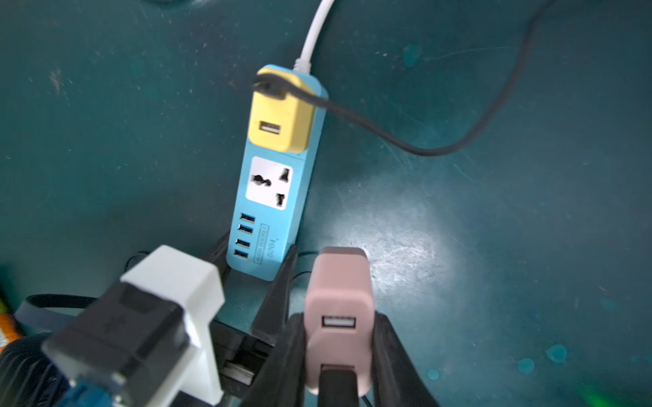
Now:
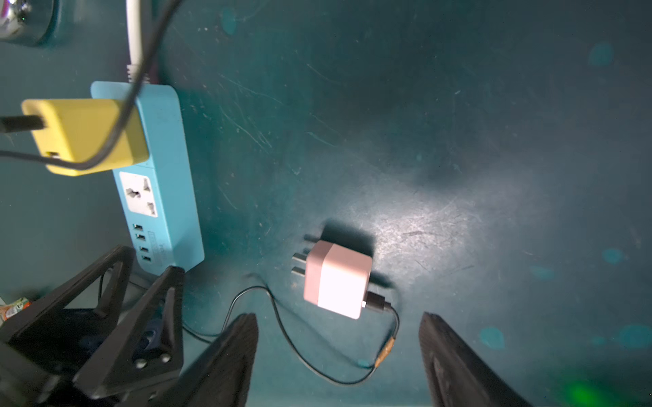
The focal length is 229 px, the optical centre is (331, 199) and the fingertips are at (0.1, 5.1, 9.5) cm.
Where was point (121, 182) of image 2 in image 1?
[250, 166]
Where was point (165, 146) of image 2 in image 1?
[313, 144]
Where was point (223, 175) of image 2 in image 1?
[349, 183]
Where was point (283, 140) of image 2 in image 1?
[426, 165]
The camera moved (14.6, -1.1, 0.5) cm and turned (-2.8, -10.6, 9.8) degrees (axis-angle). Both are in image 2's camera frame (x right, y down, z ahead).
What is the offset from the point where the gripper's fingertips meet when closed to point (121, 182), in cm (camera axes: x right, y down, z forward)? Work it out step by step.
Match in image 1: (250, 166)
Lens distortion: small
Corrected for the turn = (250, 166) rotated by (2.8, 10.6, -9.8) degrees = (290, 167)
Shift in x = 290 - 121 = 169 px
Pixels from centre = 290 - 331 = -41 px
Depth = (focal length * move right - pixels from centre * move ahead) / shift = (229 * 14.6 - (-41) * 0.5) / 169 = (3343.4 - (-20.5)) / 169 = 3363.9 / 169 = 19.9 cm
Right of the camera = (x - centre x) * depth / focal length = (121 - 331) * 19.9 / 229 = -18.2 cm
Down from the camera = (y - centre y) * depth / focal length = (182 - 199) * 19.9 / 229 = -1.5 cm
From the fingertips = (right, down, depth) - fingertips = (-18.2, -1.5, 19.9) - (0.1, 5.1, 9.5) = (-18.3, -6.6, 10.4) cm
Would closing now pinch that exact spot? no
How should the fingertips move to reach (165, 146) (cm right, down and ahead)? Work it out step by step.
Match in image 1: (313, 144)
Lens distortion: small
Corrected for the turn = (313, 144) rotated by (2.8, 10.6, -9.8) degrees = (345, 132)
Shift in x = 345 - 165 = 180 px
Pixels from centre = 345 - 331 = 14 px
Depth = (focal length * move right - pixels from centre * move ahead) / shift = (229 * 14.6 - 14 * 0.5) / 180 = (3343.4 - 7) / 180 = 3336.4 / 180 = 18.5 cm
Right of the camera ≈ -13.5 cm
Down from the camera ≈ -4.0 cm
From the fingertips = (right, down, depth) - fingertips = (-13.5, -4.0, 18.5) - (0.1, 5.1, 9.5) = (-13.6, -9.1, 9.0) cm
Would closing now pinch that exact spot? no
